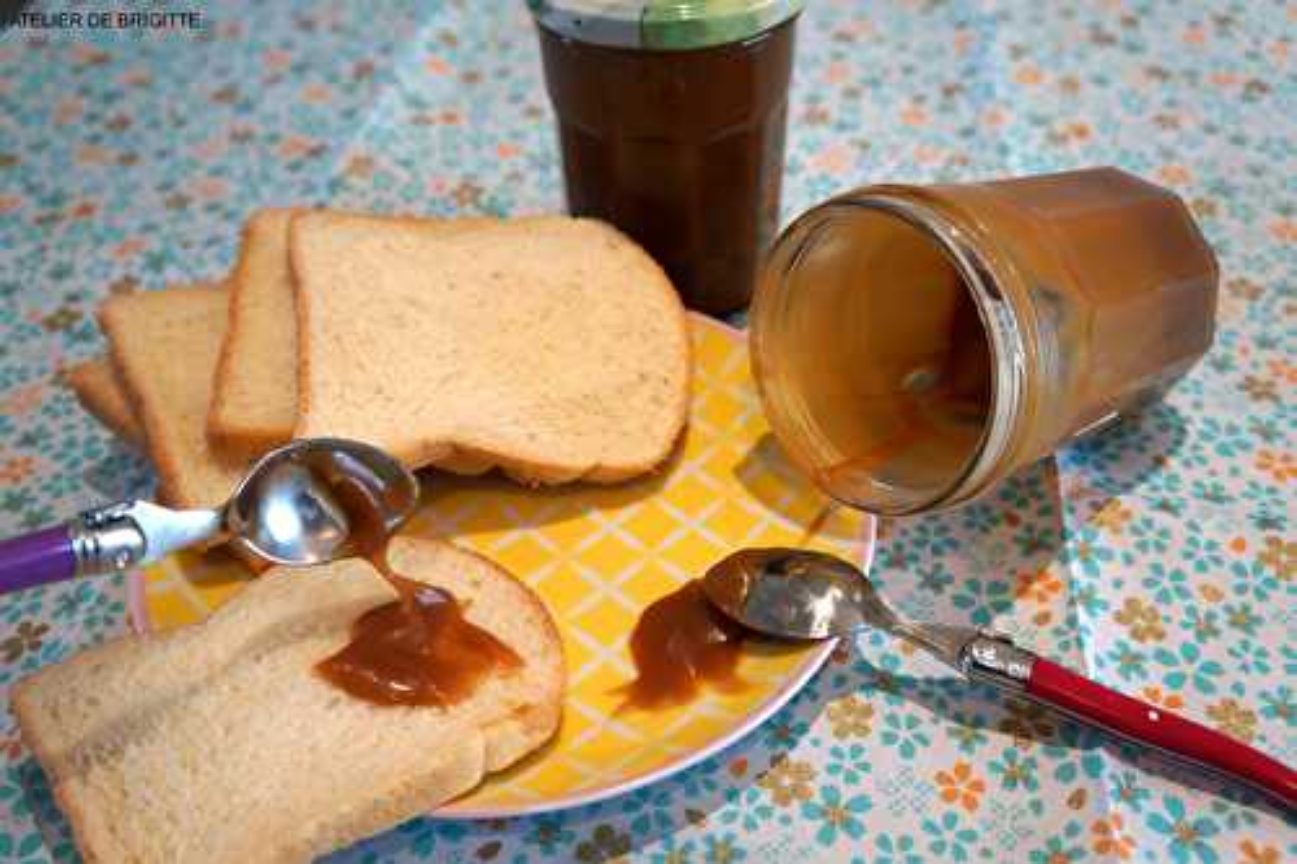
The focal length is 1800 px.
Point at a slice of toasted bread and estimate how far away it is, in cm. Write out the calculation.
Pixel: (491, 343)
Opposite edges: (299, 307), (688, 385)
Size in the image = sqrt((688 - 299)^2 + (385 - 307)^2) = 397 px
True size ≈ 10.7 cm
Distance = focal length * true size / size in the image = 1800 * 10.7 / 397 = 48.5 cm
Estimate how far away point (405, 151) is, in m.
0.62
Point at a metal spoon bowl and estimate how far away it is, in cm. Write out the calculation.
Pixel: (309, 504)
Opposite edges: (226, 525), (408, 470)
Size in the image = sqrt((408 - 226)^2 + (525 - 470)^2) = 190 px
True size ≈ 4.5 cm
Distance = focal length * true size / size in the image = 1800 * 4.5 / 190 = 42.6 cm
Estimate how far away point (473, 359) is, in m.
0.48
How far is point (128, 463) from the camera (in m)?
0.50
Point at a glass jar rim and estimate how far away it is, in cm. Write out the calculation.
Pixel: (987, 312)
Opposite edges: (859, 190), (992, 476)
Size in the image = sqrt((992 - 859)^2 + (476 - 190)^2) = 315 px
True size ≈ 7.2 cm
Distance = focal length * true size / size in the image = 1800 * 7.2 / 315 = 41.1 cm
